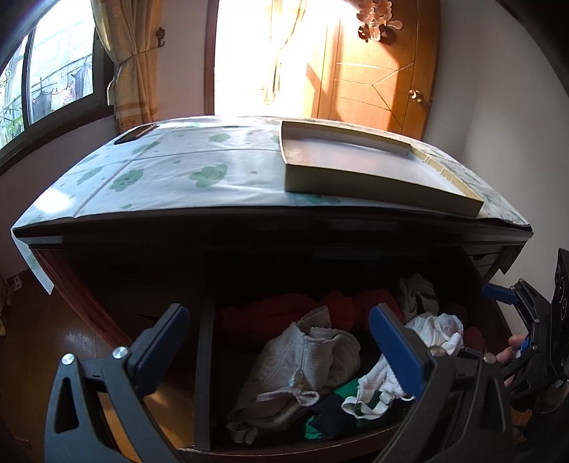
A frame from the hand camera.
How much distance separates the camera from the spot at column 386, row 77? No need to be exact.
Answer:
74 cm
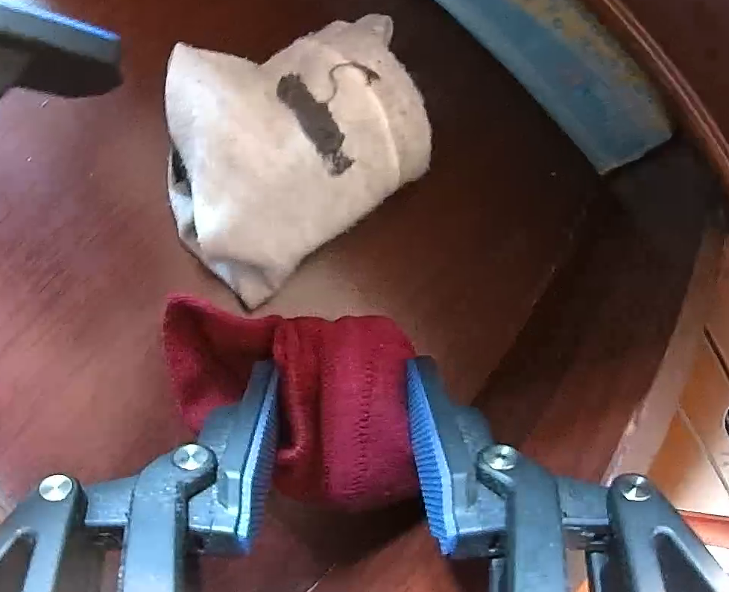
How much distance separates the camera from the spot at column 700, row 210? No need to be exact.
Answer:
15 cm
